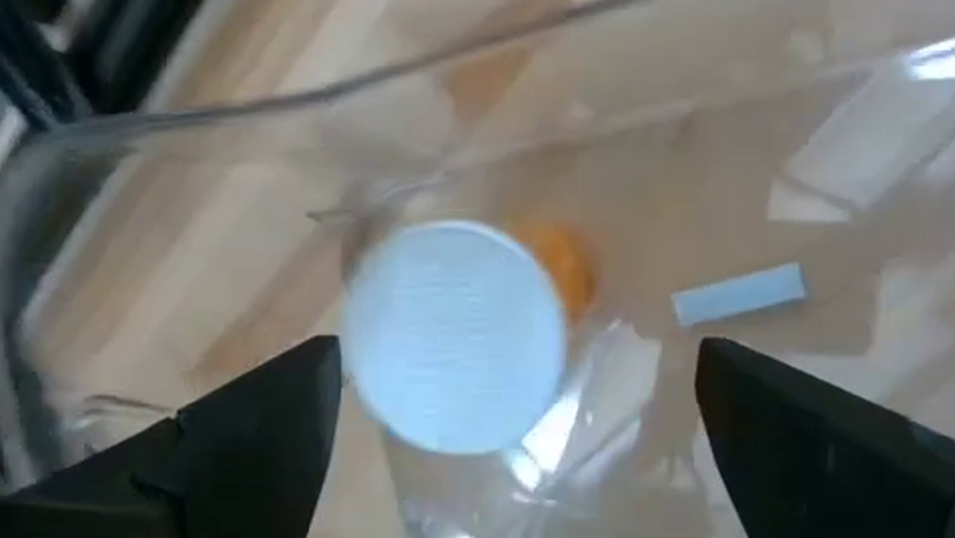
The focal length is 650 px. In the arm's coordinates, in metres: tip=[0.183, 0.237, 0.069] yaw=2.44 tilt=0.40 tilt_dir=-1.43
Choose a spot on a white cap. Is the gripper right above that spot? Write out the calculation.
White cap: pixel (454, 332)
Spot straight below the gripper: (543, 358)
Gap right in the image ~ -0.017 m
Gap up in the image ~ 0.004 m
Image right, in the arm's axes = (cos(yaw), sin(yaw)) = (cos(2.44), sin(2.44)) = (-0.764, 0.645)
Image up, in the arm's axes = (-sin(yaw), cos(yaw)) = (-0.645, -0.764)
Move = gap right * image right + gap up * image up = -0.017 * (-0.764, 0.645) + 0.004 * (-0.645, -0.764) = (0.010, -0.014) m
New position = tip + move = (0.183, 0.237) + (0.010, -0.014) = (0.193, 0.223) m
Length of the move = sqrt(0.010**2 + (-0.014)**2) = 0.017 m
Lined up (within 0.02 m)? 0.017 < 0.02, so yes
